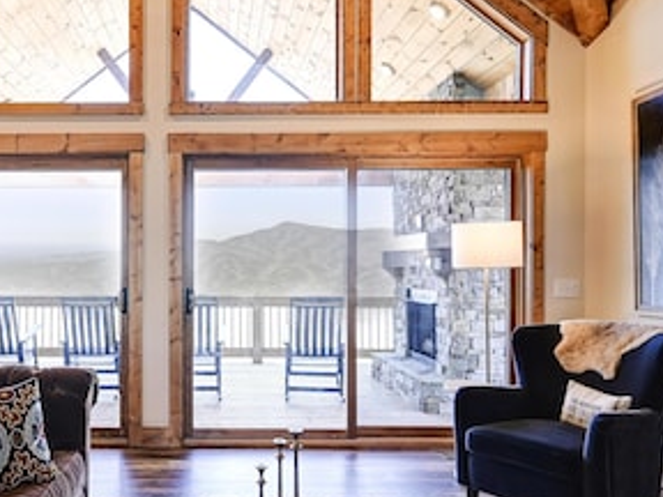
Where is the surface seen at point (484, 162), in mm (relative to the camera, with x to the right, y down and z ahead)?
(1017, -596, 5292)

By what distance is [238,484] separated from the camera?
13.3 feet

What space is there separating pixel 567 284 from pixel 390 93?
1771mm

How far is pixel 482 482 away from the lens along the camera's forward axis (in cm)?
372

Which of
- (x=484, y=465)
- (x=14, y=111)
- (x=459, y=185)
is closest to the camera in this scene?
(x=484, y=465)

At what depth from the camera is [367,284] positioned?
205 inches

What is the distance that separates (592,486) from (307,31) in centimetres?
341

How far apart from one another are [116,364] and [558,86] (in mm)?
3609

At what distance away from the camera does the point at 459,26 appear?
5.32m

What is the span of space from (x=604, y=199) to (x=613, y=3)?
1260mm

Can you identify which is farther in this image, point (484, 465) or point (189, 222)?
point (189, 222)

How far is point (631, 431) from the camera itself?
3.38 meters

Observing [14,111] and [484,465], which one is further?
[14,111]

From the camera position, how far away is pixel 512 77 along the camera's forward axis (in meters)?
5.40

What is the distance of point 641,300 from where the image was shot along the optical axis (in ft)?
15.5

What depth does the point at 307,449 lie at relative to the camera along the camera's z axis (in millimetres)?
4932

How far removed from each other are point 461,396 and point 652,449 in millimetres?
858

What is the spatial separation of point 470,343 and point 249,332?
5.34 ft

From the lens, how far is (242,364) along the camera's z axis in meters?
5.15

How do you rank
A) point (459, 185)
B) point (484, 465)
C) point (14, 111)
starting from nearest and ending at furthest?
point (484, 465)
point (14, 111)
point (459, 185)

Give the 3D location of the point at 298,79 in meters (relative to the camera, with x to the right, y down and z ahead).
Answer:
(-0.26, -1.17, 5.02)

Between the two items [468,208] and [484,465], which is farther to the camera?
[468,208]

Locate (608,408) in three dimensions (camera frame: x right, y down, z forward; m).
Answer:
(1.26, 0.75, 3.64)
